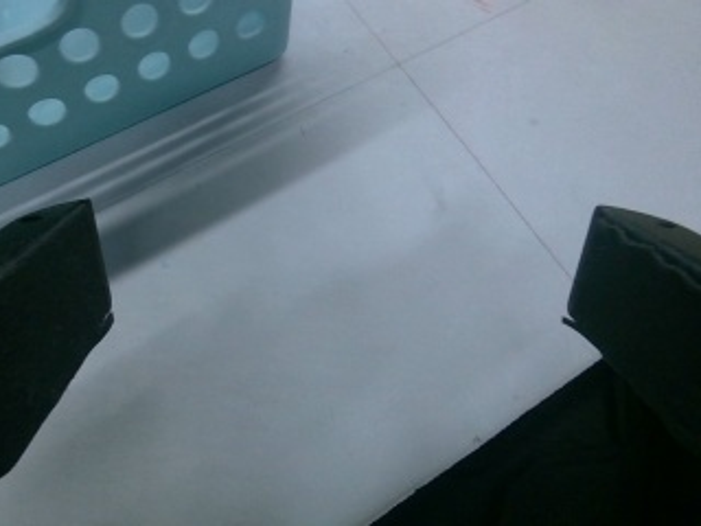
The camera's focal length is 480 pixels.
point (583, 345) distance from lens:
13.8 cm
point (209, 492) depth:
11.2 cm
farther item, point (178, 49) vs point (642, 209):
point (642, 209)
